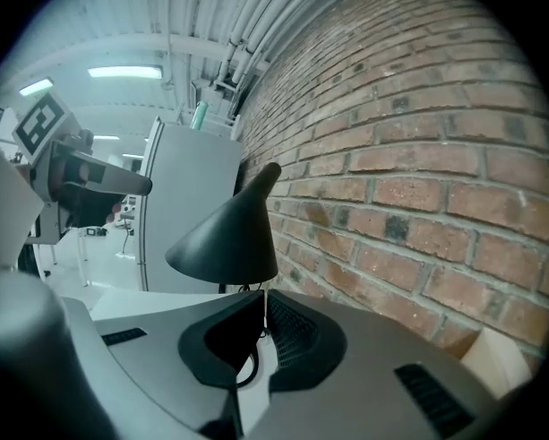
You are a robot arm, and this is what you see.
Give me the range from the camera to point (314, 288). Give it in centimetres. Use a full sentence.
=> The camera is separated from point (314, 288) by 29 cm.
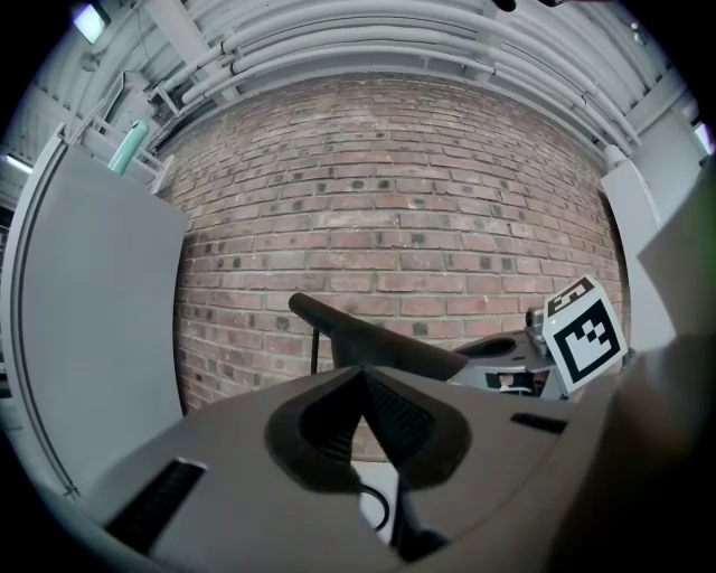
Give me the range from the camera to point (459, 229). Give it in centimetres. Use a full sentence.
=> The camera is separated from point (459, 229) by 43 cm.
